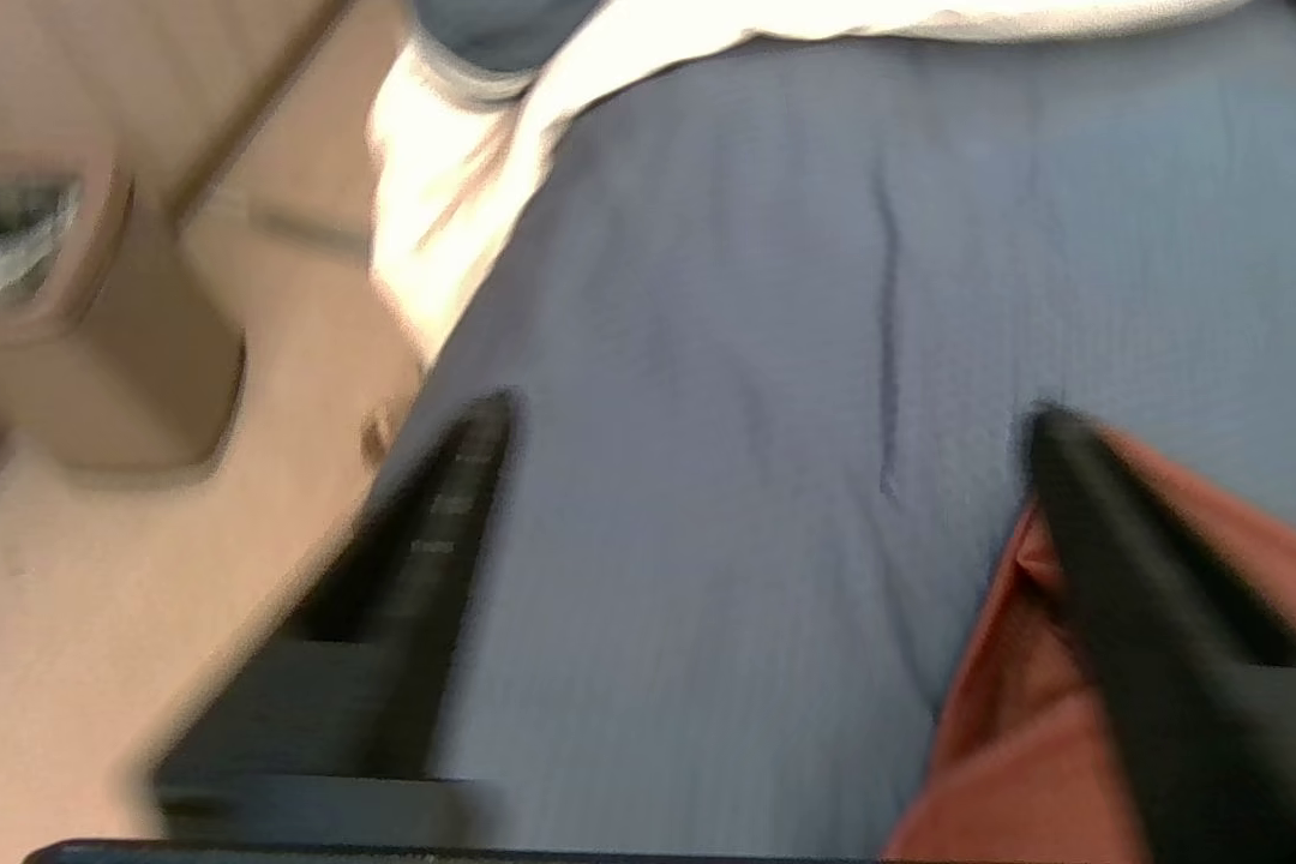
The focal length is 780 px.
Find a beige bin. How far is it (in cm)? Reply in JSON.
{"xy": [101, 361], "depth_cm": 78.2}
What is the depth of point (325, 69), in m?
1.421
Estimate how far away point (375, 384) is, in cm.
108.0
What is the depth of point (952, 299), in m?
0.322
